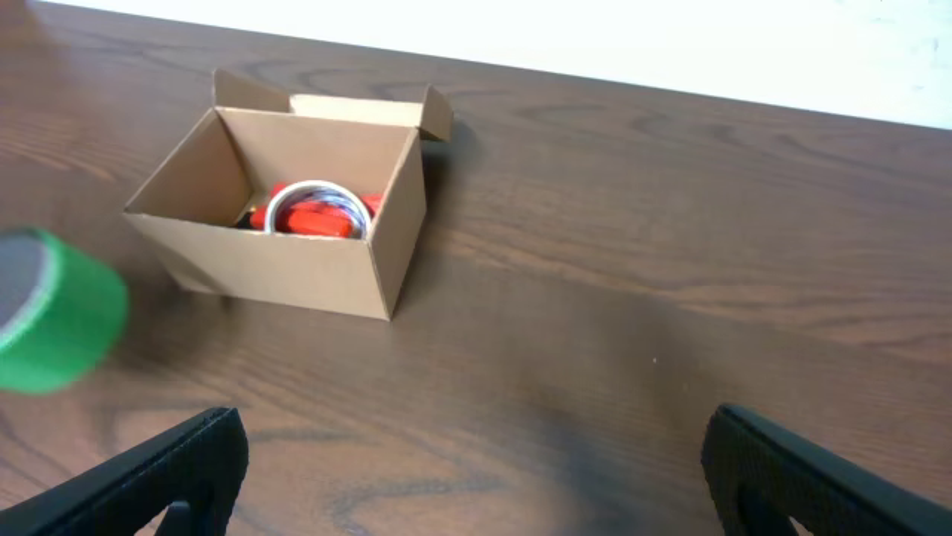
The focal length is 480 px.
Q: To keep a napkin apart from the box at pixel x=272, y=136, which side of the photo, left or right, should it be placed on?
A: right
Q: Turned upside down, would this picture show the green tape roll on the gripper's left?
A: no
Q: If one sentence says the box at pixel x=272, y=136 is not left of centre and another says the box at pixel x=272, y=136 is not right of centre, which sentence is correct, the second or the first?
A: the second
